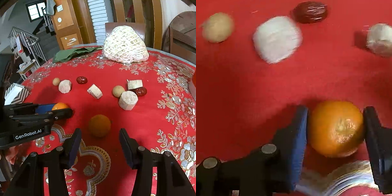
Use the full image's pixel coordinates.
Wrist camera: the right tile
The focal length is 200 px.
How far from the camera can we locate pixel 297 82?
0.474 feet

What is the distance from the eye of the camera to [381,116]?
13.5cm

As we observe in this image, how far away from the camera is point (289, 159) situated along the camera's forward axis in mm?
81

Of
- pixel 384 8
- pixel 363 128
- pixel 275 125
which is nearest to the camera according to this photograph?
pixel 363 128

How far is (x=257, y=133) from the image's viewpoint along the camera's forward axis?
12.9 cm

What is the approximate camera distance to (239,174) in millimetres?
77

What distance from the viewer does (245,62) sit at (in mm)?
150

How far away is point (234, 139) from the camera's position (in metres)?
0.127

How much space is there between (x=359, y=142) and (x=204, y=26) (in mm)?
140

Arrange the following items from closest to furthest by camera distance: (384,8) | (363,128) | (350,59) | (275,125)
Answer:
(363,128) < (275,125) < (350,59) < (384,8)

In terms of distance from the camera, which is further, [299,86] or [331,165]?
[299,86]

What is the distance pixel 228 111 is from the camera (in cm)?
13.4

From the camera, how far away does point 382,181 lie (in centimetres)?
6.9

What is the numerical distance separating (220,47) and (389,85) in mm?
142

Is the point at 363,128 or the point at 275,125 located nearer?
the point at 363,128

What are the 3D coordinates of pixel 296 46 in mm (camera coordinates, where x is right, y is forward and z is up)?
(2, 147, 39)

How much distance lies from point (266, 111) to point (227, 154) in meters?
0.041

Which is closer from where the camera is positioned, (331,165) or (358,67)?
(331,165)

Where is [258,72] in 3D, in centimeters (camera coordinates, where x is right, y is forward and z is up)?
(-2.7, 14.7, 1.9)

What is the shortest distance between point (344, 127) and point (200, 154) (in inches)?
3.80

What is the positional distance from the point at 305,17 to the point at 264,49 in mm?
50

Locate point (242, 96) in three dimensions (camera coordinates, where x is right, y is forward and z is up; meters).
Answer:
(-0.037, 0.139, 0.001)
